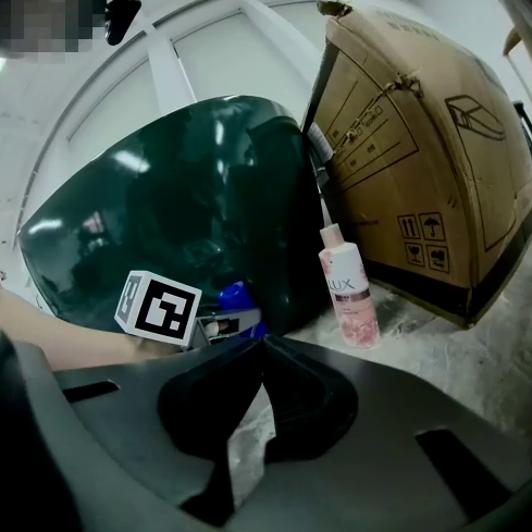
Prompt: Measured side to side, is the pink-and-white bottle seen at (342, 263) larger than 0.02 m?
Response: Yes

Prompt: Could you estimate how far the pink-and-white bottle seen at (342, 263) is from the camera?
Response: Its depth is about 0.215 m.

